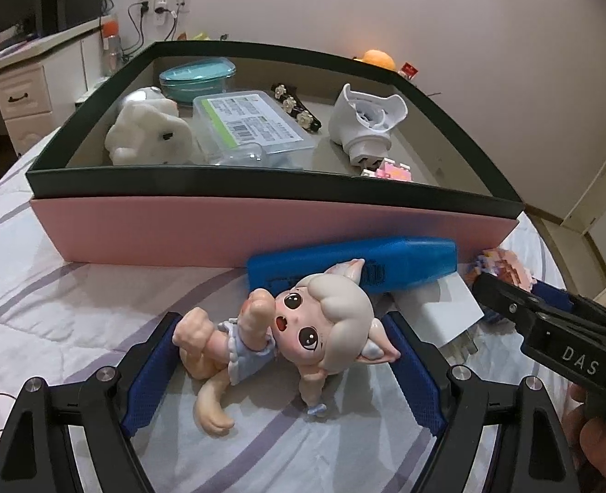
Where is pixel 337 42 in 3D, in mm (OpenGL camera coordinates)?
(171, 882, -998)

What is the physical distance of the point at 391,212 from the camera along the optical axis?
12.1 centimetres

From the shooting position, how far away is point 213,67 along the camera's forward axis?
210 mm

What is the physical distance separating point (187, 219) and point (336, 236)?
0.065 m

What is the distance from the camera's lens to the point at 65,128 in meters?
0.096

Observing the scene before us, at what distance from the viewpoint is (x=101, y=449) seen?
0.127ft

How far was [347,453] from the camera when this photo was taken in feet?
0.306

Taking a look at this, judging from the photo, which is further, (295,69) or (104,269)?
(295,69)

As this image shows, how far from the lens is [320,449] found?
9.3 centimetres

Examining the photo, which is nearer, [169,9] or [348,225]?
[348,225]

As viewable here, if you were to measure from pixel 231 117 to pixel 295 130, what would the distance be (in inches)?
1.64

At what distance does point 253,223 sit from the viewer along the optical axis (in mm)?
114

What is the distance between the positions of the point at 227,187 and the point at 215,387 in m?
0.076

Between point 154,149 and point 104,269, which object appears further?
point 154,149

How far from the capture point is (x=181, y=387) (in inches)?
3.75

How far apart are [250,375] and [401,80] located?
1.054ft

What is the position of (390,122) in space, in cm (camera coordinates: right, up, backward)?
(6.9, 9.3, -19.4)

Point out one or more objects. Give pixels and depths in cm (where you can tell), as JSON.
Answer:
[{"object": "white plush", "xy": [145, 134], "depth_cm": 12.9}, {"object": "striped bedspread", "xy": [58, 304], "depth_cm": 9.6}, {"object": "doll figurine", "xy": [287, 331], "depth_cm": 9.4}, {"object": "pink box", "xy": [195, 230], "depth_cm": 11.1}, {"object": "blue case", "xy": [379, 258], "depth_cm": 12.3}, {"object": "clear labelled container", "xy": [250, 129]}]
